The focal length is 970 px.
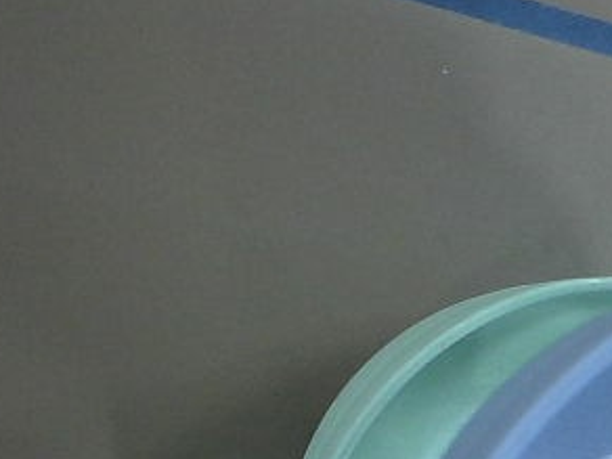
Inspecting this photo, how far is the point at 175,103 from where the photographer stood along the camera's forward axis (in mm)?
261

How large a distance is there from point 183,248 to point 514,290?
3.72 inches

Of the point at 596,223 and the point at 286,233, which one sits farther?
the point at 596,223

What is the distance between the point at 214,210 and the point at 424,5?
0.274ft

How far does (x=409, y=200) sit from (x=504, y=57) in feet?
0.165

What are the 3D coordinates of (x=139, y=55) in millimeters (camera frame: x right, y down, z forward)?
(-44, -46, 257)

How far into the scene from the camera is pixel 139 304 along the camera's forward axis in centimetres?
26.4

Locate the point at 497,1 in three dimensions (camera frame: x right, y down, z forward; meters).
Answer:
(0.056, -0.066, 0.281)

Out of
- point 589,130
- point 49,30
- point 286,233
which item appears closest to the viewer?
point 49,30

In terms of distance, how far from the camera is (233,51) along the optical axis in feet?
0.864

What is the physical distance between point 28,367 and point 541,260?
0.150m

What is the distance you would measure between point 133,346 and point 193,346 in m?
0.016

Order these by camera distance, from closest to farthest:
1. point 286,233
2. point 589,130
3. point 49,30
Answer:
point 49,30, point 286,233, point 589,130

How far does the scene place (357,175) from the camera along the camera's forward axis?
10.84 inches

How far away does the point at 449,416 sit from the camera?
26.7 cm

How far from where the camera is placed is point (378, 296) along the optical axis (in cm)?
28.0

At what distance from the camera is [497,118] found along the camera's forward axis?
285mm

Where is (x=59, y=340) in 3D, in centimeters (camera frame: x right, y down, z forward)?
(-6.5, 2.9, 25.9)

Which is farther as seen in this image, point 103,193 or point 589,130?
point 589,130

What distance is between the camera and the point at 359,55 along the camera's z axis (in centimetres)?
27.2

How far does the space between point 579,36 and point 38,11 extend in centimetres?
15.5

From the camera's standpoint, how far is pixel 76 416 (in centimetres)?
26.2
